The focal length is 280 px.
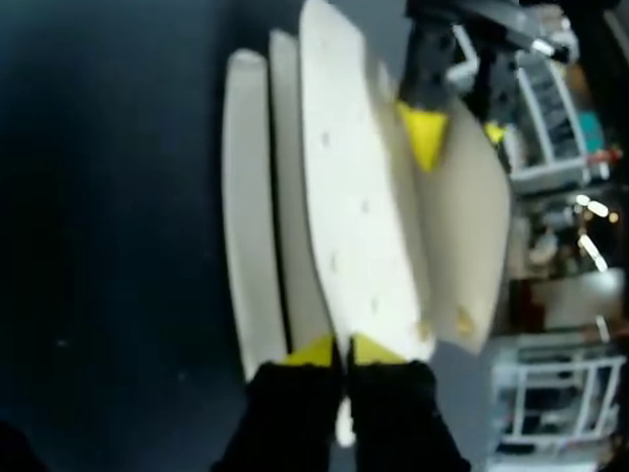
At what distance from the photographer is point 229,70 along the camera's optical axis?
0.450 ft

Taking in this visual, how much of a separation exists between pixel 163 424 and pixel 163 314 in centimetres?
5.0

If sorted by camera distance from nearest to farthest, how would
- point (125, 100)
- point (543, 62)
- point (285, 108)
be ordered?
1. point (125, 100)
2. point (285, 108)
3. point (543, 62)

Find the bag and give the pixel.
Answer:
(355, 203)

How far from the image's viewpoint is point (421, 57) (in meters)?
0.111

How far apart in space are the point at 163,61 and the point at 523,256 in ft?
14.300

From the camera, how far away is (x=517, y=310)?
132.15 inches

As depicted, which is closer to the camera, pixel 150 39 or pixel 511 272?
pixel 150 39

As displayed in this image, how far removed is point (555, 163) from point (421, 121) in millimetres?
2608

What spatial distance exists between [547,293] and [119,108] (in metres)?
4.532

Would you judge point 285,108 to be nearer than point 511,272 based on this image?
Yes

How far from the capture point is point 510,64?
11.2 cm

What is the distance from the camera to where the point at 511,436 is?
2275mm

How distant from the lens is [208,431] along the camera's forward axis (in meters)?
0.100

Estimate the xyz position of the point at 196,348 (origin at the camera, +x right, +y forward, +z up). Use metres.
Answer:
(-0.052, 0.108, -0.048)

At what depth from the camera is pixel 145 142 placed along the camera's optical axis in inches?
4.06

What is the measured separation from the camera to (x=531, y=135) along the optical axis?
2.102 metres

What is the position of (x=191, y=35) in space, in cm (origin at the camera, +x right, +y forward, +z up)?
(-7.4, 11.9, 11.2)
